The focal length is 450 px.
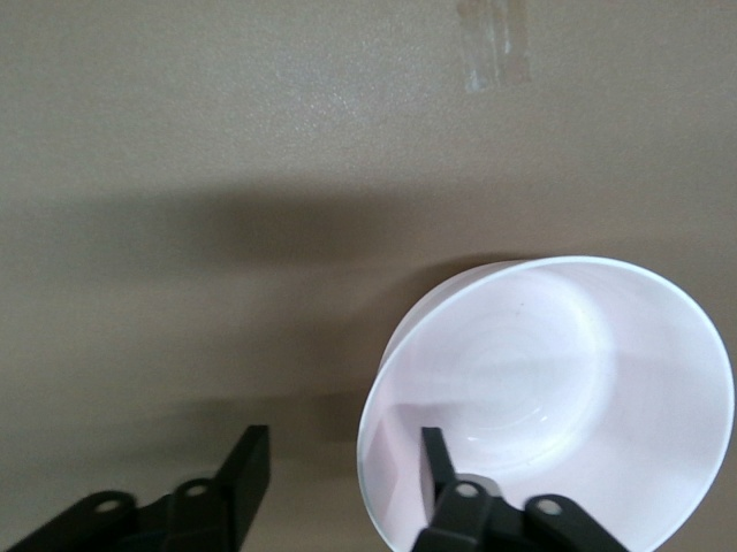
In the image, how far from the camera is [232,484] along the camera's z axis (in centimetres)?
12.1

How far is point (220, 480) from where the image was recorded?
122mm

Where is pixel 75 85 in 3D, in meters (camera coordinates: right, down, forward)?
(-0.091, -0.060, 0.136)

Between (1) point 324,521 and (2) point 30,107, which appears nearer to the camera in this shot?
(2) point 30,107

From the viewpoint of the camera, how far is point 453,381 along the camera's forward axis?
0.168 meters

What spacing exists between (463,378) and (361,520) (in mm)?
78

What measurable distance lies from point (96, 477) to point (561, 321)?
0.613 ft

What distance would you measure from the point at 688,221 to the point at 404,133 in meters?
0.114

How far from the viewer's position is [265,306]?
16.0 cm

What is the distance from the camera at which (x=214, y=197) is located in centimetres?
14.8

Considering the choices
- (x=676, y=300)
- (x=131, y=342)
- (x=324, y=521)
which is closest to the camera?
(x=676, y=300)

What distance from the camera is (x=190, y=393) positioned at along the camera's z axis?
0.542ft

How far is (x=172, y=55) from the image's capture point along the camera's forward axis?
0.447 ft

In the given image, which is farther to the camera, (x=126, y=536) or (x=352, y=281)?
(x=352, y=281)

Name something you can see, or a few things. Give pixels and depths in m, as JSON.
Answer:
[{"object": "pink bowl", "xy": [565, 381], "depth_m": 0.173}]

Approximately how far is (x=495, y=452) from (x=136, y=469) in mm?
141

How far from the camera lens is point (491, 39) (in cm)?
14.5

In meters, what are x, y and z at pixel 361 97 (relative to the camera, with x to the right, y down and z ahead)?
(-0.004, -0.060, 0.145)
